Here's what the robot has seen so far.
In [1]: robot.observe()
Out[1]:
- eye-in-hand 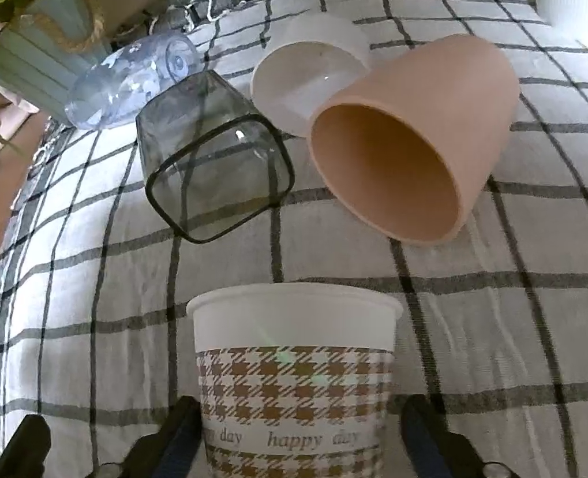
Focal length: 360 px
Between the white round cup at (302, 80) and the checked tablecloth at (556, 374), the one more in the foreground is the checked tablecloth.
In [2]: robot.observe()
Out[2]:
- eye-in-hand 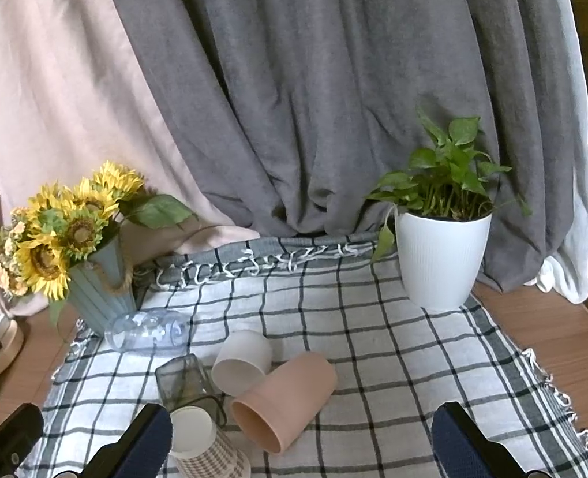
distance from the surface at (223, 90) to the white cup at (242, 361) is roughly 16 inches
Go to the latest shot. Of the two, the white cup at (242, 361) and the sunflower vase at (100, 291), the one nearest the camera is the white cup.
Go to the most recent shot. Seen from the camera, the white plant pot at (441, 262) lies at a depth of 18 inches.
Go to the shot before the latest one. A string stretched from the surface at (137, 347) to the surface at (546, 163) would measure 10 inches.
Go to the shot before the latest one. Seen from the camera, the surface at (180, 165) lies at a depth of 9 inches.
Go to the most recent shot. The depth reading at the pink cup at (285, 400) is 13 inches.
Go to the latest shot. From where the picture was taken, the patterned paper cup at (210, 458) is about 10 inches away.
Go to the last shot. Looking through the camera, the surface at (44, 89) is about 19 inches away.
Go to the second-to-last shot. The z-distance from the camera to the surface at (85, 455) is 6 inches.
